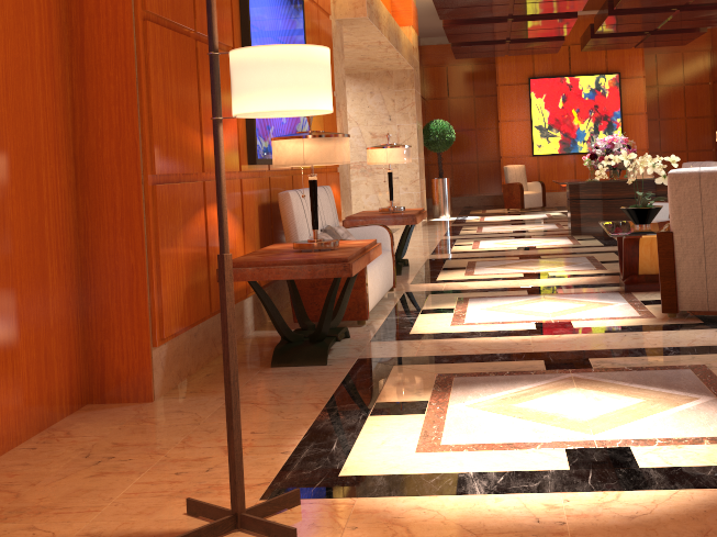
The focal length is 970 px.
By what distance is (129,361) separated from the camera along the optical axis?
4.82m

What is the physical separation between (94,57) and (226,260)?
85.6 inches

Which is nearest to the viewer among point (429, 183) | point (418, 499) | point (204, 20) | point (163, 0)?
point (418, 499)

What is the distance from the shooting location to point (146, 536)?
10.0ft

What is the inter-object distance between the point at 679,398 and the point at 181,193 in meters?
2.68

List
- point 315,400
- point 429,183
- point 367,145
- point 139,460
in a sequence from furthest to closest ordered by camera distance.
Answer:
1. point 429,183
2. point 367,145
3. point 315,400
4. point 139,460

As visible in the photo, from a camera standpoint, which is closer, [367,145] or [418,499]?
[418,499]

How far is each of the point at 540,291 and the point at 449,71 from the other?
16268 mm

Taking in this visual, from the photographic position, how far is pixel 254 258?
5.40 m

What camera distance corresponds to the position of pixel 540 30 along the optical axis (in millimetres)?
16255

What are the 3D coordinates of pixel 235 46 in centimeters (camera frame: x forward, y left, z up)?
(629, 80, 144)

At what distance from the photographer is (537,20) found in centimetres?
1510

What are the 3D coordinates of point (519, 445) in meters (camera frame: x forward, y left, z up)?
(3.70, -0.61, -0.66)

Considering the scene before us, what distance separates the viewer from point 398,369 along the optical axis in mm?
5196

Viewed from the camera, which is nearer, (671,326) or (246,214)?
(671,326)

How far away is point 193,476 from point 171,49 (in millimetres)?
2394

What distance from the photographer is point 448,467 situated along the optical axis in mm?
3501

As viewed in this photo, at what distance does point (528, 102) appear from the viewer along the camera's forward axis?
21.0 metres

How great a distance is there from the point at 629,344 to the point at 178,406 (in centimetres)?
250

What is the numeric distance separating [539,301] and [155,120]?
3.57 metres

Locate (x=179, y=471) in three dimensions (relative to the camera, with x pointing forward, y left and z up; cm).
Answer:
(368, 65, -73)

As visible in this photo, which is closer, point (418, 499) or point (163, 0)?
point (418, 499)

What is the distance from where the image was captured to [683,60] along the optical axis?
22.5 metres
